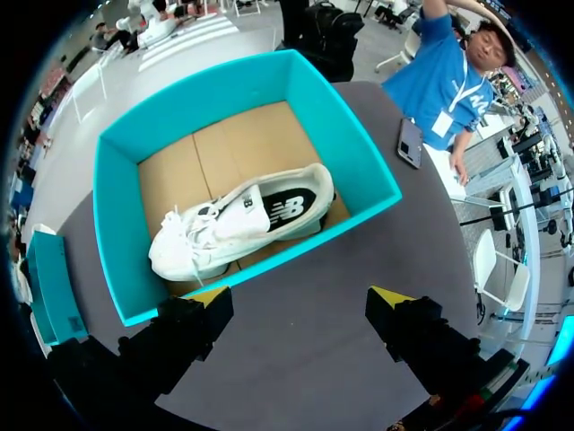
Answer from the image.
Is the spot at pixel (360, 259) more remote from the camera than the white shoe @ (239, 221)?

Yes.

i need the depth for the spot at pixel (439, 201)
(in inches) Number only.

15.1

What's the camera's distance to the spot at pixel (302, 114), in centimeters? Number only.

32.0

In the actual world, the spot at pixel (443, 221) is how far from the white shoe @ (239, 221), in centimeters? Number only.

46.0

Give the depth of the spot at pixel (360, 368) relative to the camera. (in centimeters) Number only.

28.4

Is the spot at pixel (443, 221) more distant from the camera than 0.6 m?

No.

